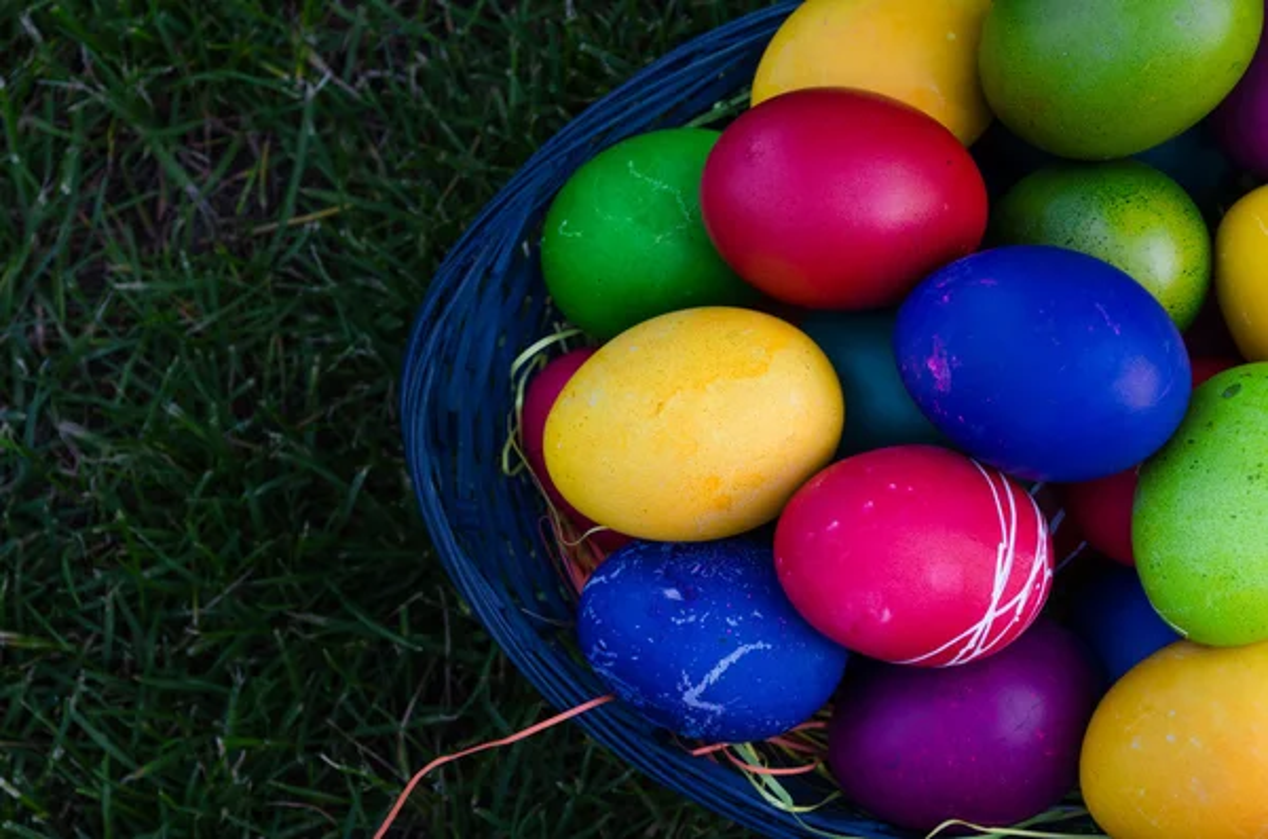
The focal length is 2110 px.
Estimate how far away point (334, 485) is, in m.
0.515
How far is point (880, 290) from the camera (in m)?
0.409
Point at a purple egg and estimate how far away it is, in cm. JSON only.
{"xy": [966, 734], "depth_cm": 40.5}
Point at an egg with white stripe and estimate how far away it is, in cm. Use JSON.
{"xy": [916, 556], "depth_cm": 38.7}
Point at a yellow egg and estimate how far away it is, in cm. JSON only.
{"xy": [694, 425], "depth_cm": 39.7}
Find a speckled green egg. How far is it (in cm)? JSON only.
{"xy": [637, 237], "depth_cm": 42.9}
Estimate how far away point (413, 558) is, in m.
0.512
